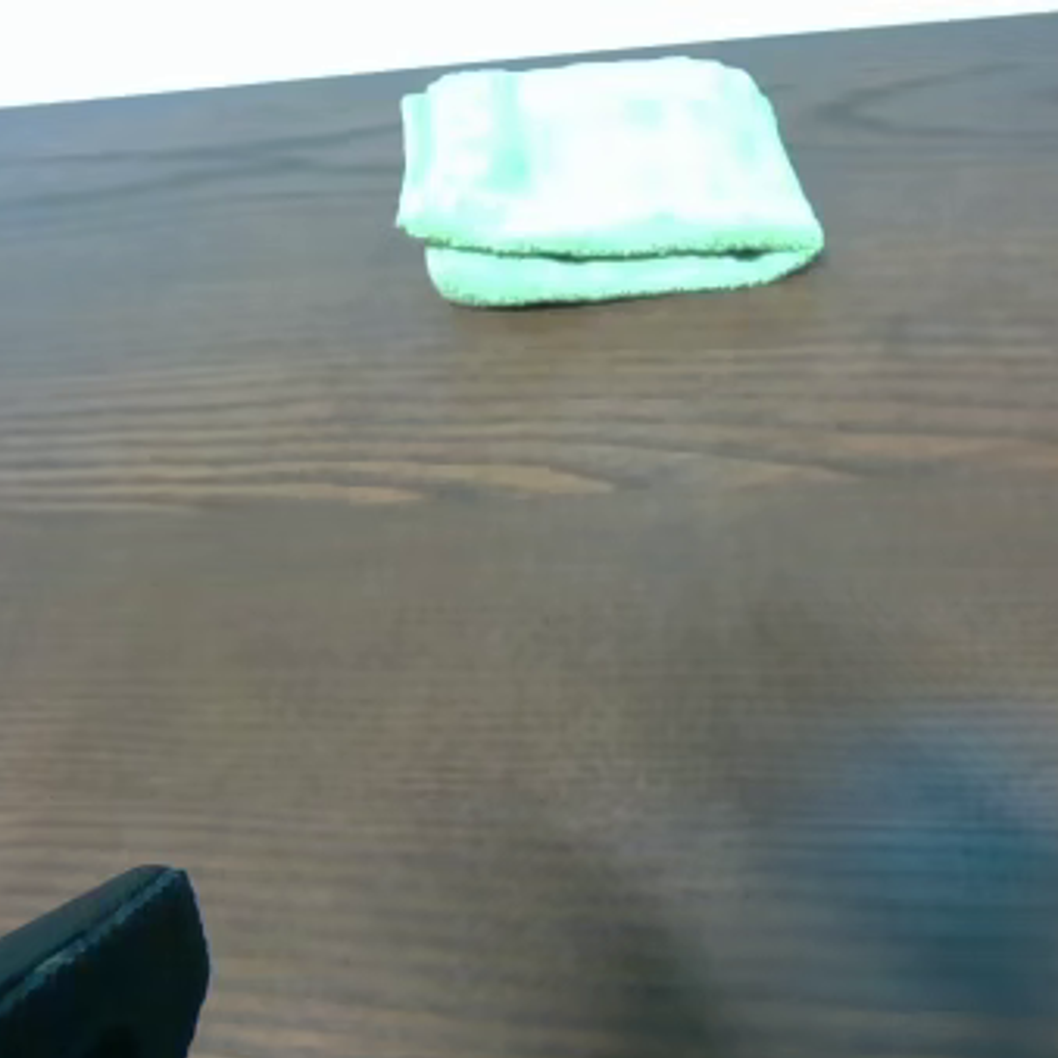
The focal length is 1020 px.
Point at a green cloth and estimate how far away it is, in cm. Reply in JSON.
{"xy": [597, 188], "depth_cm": 37.5}
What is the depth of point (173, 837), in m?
0.25
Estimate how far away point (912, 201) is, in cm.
41.5
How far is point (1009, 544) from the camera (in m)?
0.28
